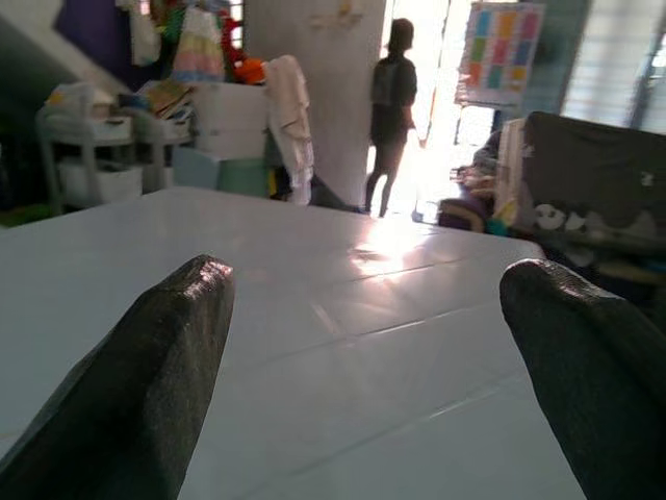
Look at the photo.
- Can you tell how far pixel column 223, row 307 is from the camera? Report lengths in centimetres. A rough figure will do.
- 9cm from the camera.
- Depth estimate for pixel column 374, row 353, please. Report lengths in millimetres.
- I'd estimate 374mm.
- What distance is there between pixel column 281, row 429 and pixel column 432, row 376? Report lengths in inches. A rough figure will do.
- Around 5in, point to point.
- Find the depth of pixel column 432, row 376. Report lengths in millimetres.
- Somewhere near 348mm.
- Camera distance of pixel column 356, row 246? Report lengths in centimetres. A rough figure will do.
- The camera is 65cm from pixel column 356, row 246.
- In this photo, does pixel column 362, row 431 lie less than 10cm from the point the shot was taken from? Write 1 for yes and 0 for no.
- 0
